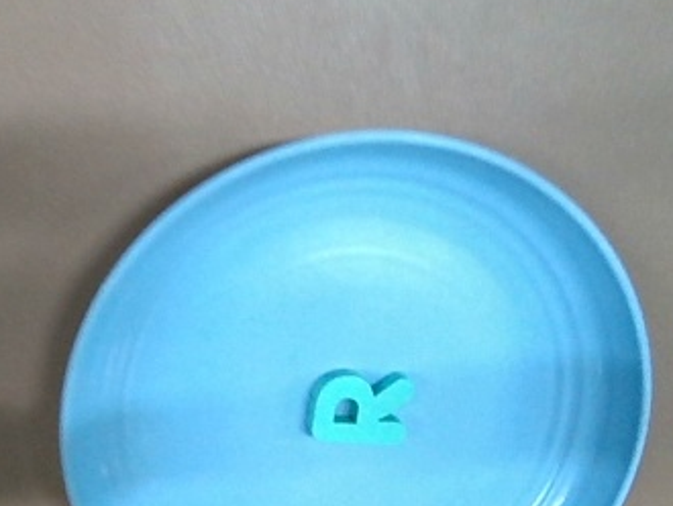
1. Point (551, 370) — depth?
28.5 cm
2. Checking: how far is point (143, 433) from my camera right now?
25.7 cm
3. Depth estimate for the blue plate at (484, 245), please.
27.0 cm
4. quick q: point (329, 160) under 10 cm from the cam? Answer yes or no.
no
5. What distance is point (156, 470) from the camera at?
26.1 cm
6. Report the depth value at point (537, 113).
27.6 cm
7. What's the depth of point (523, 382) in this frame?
28.6 cm
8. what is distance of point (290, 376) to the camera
26.8 cm
